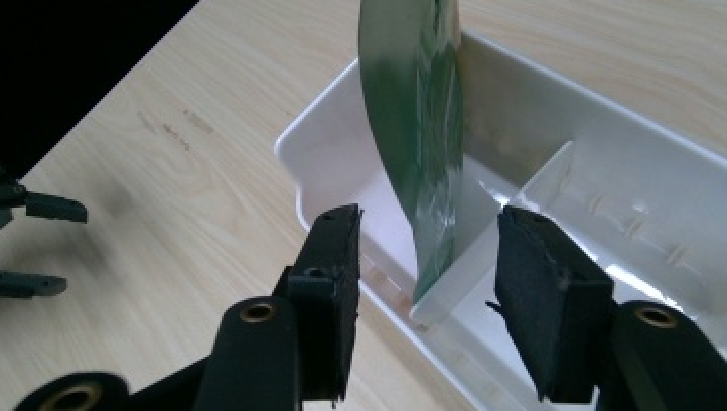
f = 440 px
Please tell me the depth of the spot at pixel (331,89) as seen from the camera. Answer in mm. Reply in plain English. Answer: 258 millimetres.
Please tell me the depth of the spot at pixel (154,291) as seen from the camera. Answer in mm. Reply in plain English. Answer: 363 millimetres.
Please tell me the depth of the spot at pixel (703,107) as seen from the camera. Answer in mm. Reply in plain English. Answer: 270 millimetres.
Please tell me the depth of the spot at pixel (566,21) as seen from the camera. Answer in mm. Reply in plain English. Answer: 331 millimetres.
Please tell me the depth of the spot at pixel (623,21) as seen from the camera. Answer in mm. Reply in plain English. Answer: 314 millimetres.
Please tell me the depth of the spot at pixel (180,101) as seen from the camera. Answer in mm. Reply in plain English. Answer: 448 millimetres.
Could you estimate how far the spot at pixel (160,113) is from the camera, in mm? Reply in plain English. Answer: About 452 millimetres from the camera.
